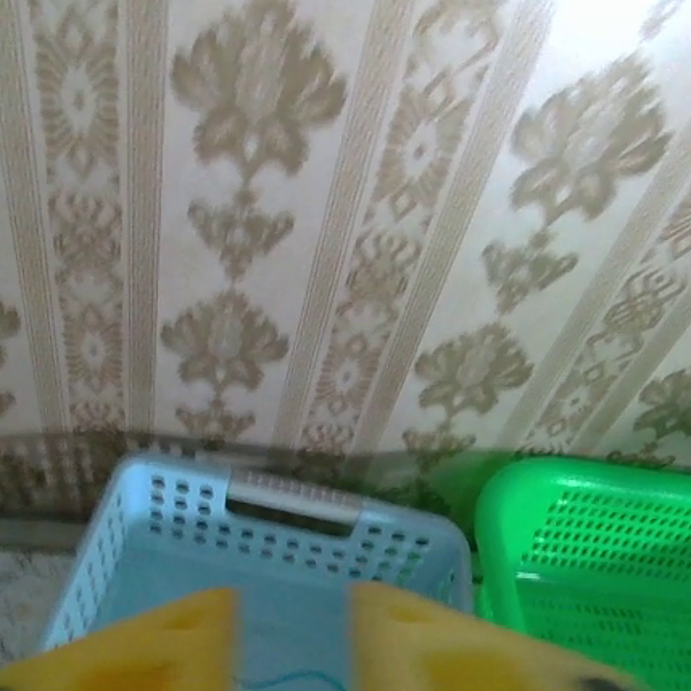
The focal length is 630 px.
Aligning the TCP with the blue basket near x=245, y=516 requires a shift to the left.
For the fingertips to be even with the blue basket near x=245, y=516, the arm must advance 0.246 m.
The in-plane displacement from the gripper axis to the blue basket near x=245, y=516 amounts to 0.026 m to the left and 0.169 m down.
